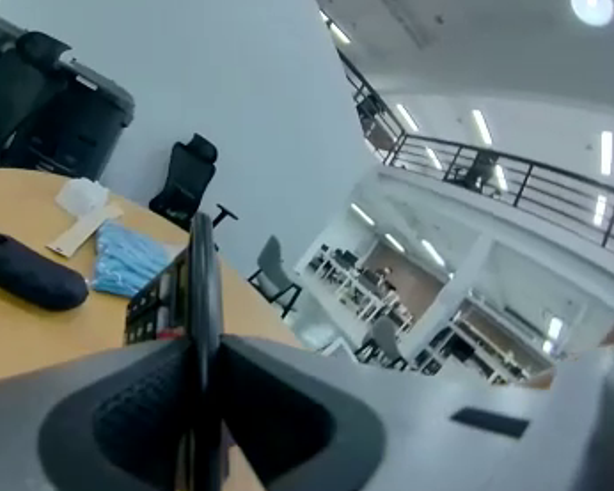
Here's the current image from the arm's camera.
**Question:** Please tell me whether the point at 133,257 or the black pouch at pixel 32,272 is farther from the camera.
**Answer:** point at 133,257

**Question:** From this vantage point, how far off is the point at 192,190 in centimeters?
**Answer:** 204

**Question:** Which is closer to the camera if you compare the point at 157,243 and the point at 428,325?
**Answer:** point at 157,243

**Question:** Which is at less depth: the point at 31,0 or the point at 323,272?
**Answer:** point at 31,0

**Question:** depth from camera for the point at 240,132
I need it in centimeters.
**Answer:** 220

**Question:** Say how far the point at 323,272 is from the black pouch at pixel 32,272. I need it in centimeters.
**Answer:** 749

